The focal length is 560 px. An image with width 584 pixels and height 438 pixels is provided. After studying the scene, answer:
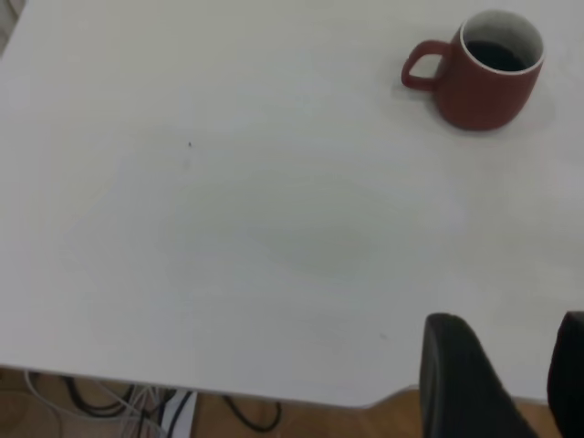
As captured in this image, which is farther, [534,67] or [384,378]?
[534,67]

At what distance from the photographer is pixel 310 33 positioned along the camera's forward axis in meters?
0.62

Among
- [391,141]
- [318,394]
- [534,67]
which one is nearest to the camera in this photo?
[318,394]

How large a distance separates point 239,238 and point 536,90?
0.35m

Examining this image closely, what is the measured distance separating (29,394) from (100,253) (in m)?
0.96

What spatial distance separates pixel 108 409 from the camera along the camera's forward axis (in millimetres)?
1258

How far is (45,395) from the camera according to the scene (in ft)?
4.18

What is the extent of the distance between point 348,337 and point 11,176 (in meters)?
0.35

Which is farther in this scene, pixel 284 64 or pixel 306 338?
pixel 284 64

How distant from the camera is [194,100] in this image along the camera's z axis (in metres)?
0.57

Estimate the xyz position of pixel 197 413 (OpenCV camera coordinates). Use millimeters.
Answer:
(-223, 419, 1249)

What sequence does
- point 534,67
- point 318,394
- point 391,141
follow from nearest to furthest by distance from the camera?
point 318,394, point 534,67, point 391,141

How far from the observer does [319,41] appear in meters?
0.62

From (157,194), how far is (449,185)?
27.7cm

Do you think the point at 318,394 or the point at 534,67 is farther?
the point at 534,67

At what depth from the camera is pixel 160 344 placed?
46.1cm

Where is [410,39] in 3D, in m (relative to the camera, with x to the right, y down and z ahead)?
(0.123, -0.206, 0.620)

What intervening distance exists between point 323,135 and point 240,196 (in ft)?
0.35

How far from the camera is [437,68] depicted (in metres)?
0.57

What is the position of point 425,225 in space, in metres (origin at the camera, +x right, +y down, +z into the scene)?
(0.118, 0.000, 0.517)

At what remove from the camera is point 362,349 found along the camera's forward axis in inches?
18.23

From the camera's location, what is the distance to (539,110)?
581mm

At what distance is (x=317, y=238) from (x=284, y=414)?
2.754 ft
